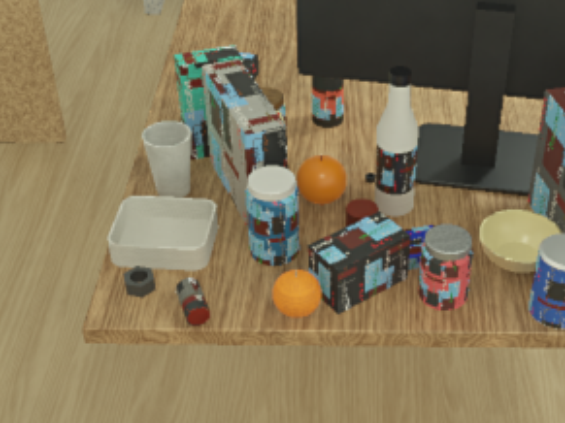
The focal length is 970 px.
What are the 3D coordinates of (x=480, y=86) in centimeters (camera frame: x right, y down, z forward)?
(29.8, -18.9, 144.6)

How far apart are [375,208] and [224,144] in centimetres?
25.2

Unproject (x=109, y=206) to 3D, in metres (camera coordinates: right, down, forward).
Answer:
(-0.487, -0.013, 2.812)

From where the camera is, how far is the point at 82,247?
105.19 inches

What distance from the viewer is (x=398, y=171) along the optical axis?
1.40 m

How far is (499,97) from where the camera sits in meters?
1.45

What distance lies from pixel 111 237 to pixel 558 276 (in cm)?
61.5

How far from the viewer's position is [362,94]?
173.5 centimetres

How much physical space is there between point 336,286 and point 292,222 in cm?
12.3

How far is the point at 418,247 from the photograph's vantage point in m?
1.36

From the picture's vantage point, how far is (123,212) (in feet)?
4.71

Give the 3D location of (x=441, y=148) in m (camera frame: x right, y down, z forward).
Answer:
(0.261, -0.104, 1.576)

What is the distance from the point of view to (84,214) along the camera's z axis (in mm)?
2787

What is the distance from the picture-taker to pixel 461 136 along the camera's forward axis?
1.60m

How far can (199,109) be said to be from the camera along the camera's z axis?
1.53 m

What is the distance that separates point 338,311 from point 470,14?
0.48 m
